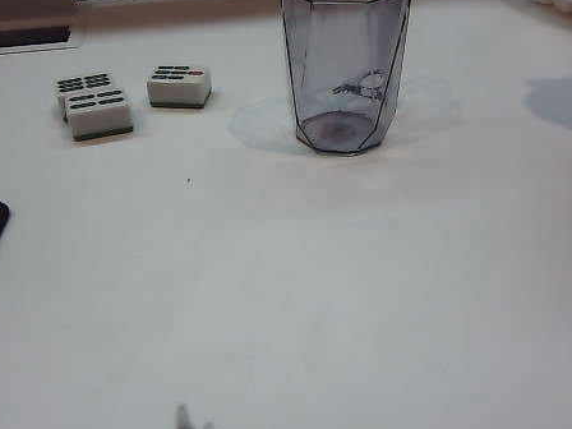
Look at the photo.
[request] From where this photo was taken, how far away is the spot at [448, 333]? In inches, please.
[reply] approx. 10.4 in
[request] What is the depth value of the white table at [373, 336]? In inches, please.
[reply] approx. 10.4 in
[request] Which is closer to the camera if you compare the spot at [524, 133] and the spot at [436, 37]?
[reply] the spot at [524, 133]
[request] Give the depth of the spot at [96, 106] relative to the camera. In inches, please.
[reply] approx. 16.0 in
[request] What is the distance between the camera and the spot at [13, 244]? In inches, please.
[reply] approx. 12.5 in
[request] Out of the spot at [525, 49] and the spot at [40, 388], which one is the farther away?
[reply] the spot at [525, 49]
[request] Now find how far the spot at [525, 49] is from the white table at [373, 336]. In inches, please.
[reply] approx. 14.8 in
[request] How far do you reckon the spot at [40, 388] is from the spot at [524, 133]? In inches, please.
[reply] approx. 13.4 in
